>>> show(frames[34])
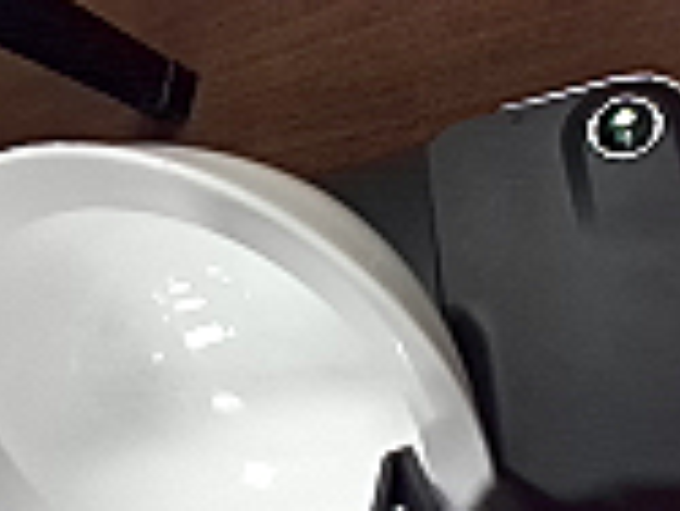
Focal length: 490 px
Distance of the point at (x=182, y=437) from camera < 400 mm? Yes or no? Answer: yes
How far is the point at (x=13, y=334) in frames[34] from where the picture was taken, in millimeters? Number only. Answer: 168
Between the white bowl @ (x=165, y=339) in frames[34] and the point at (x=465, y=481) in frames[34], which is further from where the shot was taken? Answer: white bowl @ (x=165, y=339) in frames[34]
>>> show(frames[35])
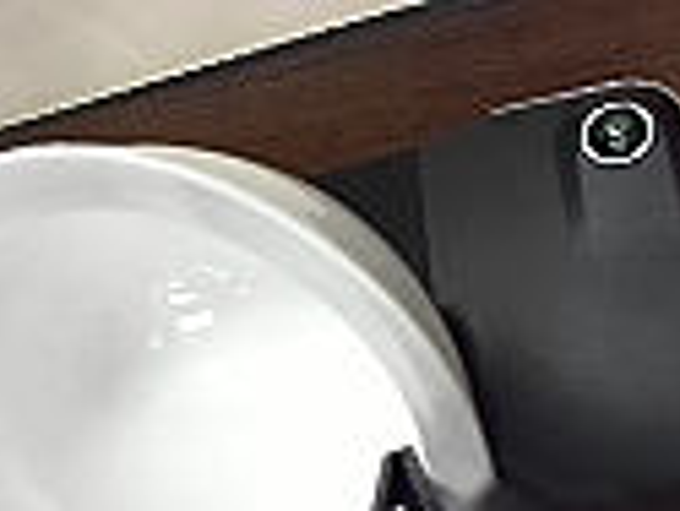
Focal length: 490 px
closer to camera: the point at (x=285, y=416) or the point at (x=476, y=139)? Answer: point at (x=285, y=416)
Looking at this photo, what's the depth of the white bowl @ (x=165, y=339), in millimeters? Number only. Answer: 181
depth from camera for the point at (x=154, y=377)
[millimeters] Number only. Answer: 182
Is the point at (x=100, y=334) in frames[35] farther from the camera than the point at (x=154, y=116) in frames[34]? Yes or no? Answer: no
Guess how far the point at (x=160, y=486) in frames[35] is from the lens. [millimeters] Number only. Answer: 180
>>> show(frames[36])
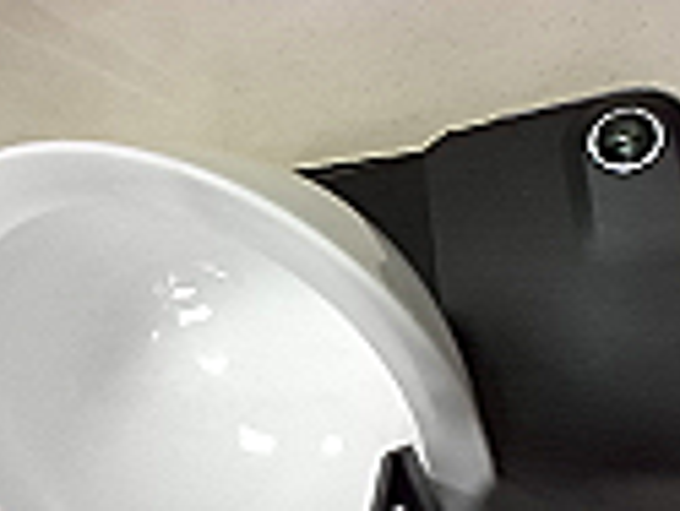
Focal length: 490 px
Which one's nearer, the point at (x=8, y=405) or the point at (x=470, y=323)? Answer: point at (x=8, y=405)
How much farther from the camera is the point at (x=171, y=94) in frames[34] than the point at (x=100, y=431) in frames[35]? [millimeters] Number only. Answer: 710
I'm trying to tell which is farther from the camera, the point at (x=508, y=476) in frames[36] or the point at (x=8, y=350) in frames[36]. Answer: point at (x=508, y=476) in frames[36]
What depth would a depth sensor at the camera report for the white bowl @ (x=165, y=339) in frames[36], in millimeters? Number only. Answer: 186
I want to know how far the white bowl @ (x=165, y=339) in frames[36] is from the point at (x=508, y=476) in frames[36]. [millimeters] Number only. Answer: 312
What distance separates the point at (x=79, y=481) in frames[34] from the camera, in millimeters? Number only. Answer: 178
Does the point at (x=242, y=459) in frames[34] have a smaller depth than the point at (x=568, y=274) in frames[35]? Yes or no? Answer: yes
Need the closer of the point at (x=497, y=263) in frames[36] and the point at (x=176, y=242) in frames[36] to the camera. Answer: point at (x=176, y=242) in frames[36]
